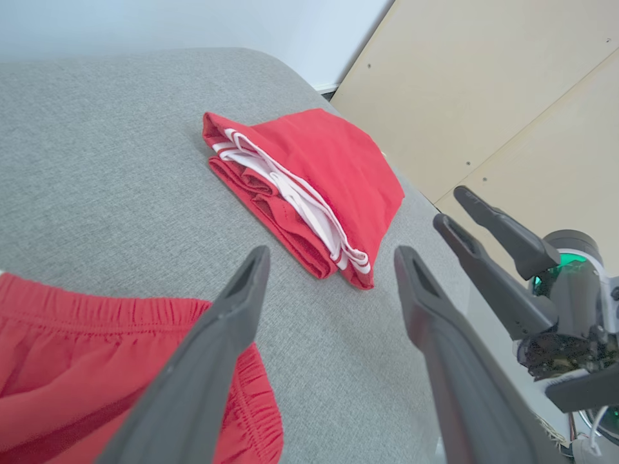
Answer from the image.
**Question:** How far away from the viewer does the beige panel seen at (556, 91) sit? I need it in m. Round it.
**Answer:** 0.84 m.

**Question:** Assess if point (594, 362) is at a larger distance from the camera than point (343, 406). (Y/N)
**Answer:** N.

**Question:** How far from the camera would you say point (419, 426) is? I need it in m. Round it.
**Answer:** 0.24 m.

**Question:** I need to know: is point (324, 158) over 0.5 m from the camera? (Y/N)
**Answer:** N.

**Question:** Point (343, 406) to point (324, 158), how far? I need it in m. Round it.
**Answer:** 0.21 m.

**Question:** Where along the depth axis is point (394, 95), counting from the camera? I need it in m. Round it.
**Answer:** 1.09 m.

